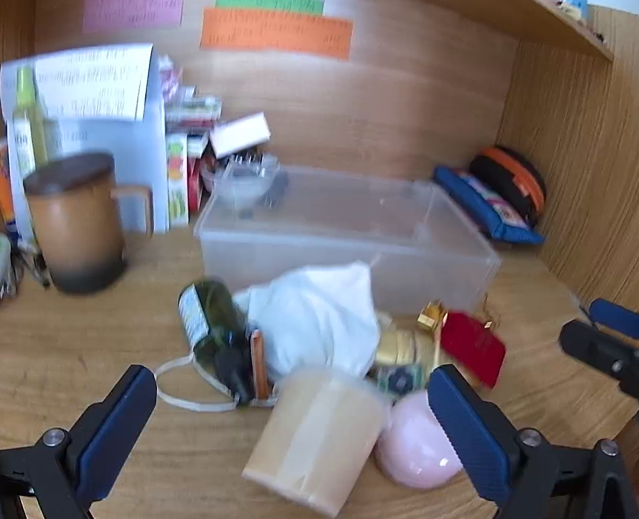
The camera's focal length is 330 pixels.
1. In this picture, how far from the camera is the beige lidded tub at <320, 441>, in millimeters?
That's 132 mm.
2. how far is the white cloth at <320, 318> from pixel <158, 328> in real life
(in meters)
Roughly 0.135 m in a straight line.
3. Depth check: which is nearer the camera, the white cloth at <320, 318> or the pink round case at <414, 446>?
The pink round case is in front.
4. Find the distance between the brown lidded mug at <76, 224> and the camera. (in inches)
The camera is 8.2 in from the brown lidded mug at <76, 224>.
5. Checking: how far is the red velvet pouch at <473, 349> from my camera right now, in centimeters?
Depth: 22.2 cm.
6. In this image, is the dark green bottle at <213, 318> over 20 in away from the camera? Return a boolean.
false
